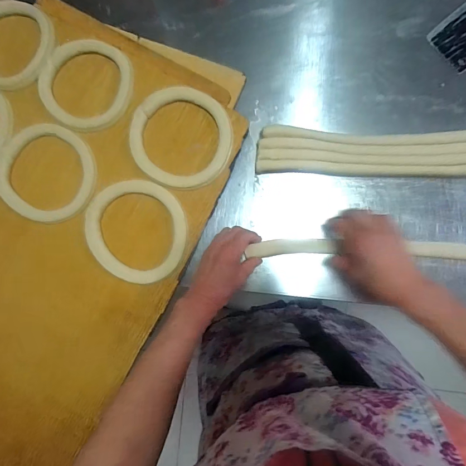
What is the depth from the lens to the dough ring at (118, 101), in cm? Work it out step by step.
Opposite edges: (37, 84), (133, 84)
Real size across the view: about 16.1 cm
Size in pixels = 133 - 37 = 96 px
Focal length: about 330 px
Distance = focal length * real size / size in pixels = 330 * 16.1 / 96 = 55.3 cm
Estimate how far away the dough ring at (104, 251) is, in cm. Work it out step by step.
Opposite edges: (136, 179), (136, 284)
Real size across the view: about 16.6 cm
Size in pixels = 284 - 179 = 105 px
Distance = focal length * real size / size in pixels = 330 * 16.6 / 105 = 52.2 cm
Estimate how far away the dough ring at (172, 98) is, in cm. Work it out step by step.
Opposite edges: (129, 136), (232, 136)
Real size across the view: about 16.5 cm
Size in pixels = 232 - 129 = 103 px
Distance = focal length * real size / size in pixels = 330 * 16.5 / 103 = 52.9 cm
